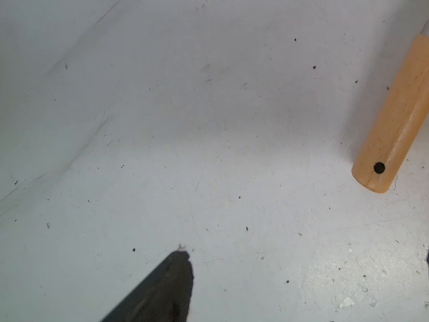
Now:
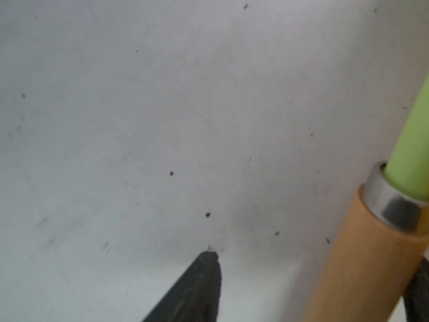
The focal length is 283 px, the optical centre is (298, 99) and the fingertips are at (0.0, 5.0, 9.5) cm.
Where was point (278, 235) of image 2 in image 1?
[357, 82]
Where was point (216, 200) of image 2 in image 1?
[321, 58]
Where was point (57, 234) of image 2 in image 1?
[213, 75]
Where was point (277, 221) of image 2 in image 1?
[357, 74]
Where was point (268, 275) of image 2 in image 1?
[347, 108]
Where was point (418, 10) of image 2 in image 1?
out of view
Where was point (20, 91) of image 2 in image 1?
out of view
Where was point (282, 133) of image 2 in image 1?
[366, 19]
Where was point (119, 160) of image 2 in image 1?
[263, 29]
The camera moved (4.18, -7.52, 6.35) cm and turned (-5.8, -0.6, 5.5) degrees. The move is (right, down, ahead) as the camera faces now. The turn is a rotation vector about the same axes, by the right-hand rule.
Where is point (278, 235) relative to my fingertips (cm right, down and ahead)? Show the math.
Same point in image 1: (357, 82)
Lens distortion: small
Corrected for the turn = (357, 82) rotated by (5.8, 0.6, -5.5) degrees = (358, 47)
Disparity in y = 47 - 235 = -188 px
Pixels from centre = 47 - 99 = -52 px
Depth = (focal length * move down - pixels from centre * move ahead) / disparity = (283 * (-7.52) - (-52) * 6.35) / (-188) = (-2128.16 - (-330.2)) / (-188) = -1797.96 / (-188) = 9.6 cm
Right of the camera ~ -0.7 cm
Down from the camera ~ 4.3 cm
From the fingertips = (right, down, depth) - fingertips = (-0.7, 4.3, 9.6) - (0.0, 5.0, 9.5) = (-0.7, -0.7, 0.1) cm
Between the fingers? yes
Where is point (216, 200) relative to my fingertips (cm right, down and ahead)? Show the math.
Same point in image 1: (321, 58)
Lens distortion: small
Corrected for the turn = (321, 58) rotated by (5.8, 0.6, -5.5) degrees = (319, 26)
Disparity in y = 26 - 200 = -174 px
Pixels from centre = 26 - 99 = -73 px
Depth = (focal length * move down - pixels from centre * move ahead) / disparity = (283 * (-7.52) - (-73) * 6.35) / (-174) = (-2128.16 - (-463.55)) / (-174) = -1664.61 / (-174) = 9.6 cm
Right of the camera ~ -2.8 cm
Down from the camera ~ 3.2 cm
From the fingertips = (right, down, depth) - fingertips = (-2.8, 3.2, 9.6) - (0.0, 5.0, 9.5) = (-2.8, -1.8, 0.1) cm
Between the fingers? maybe
